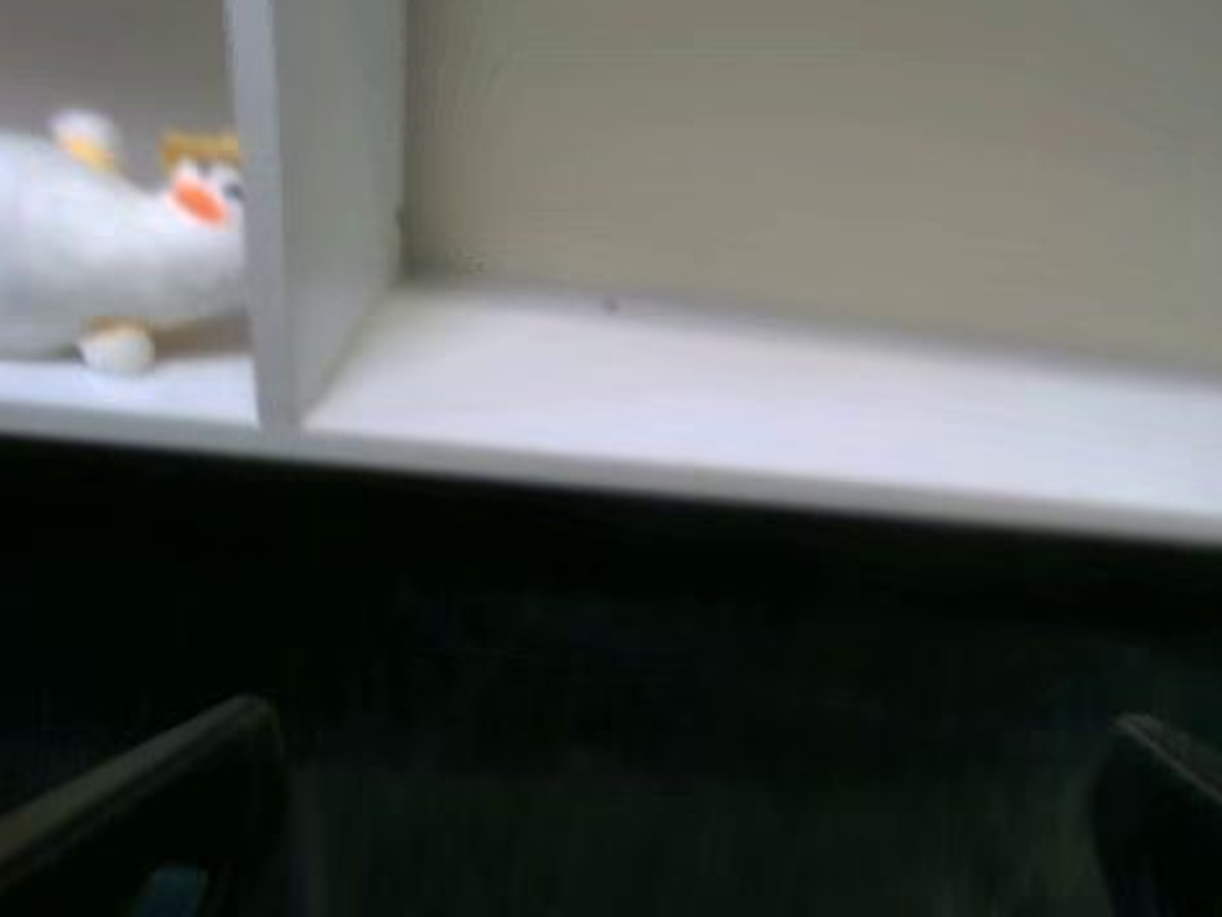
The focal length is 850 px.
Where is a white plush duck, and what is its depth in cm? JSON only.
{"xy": [63, 260], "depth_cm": 27.6}
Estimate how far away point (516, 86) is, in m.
0.42
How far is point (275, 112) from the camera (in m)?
0.24
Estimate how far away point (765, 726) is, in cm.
32.3
